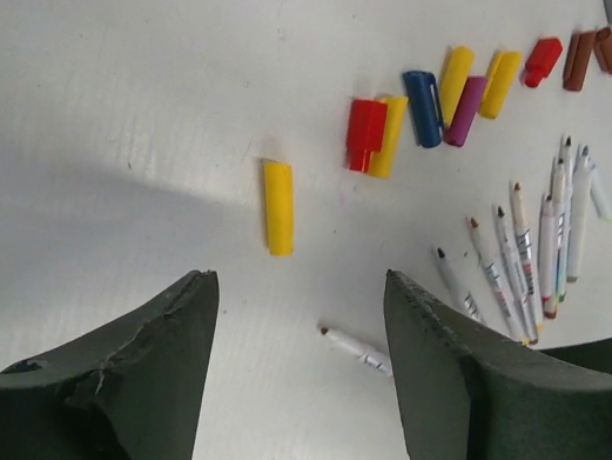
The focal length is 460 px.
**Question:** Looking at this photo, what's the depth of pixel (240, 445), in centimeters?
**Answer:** 22.4 centimeters

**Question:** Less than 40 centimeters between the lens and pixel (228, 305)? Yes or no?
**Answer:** Yes

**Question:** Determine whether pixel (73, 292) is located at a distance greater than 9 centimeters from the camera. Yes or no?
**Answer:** Yes

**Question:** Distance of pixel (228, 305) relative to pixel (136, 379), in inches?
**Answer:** 4.9 inches

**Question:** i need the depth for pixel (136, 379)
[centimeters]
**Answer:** 7.9 centimeters

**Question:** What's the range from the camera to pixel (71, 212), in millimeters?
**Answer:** 158 millimeters

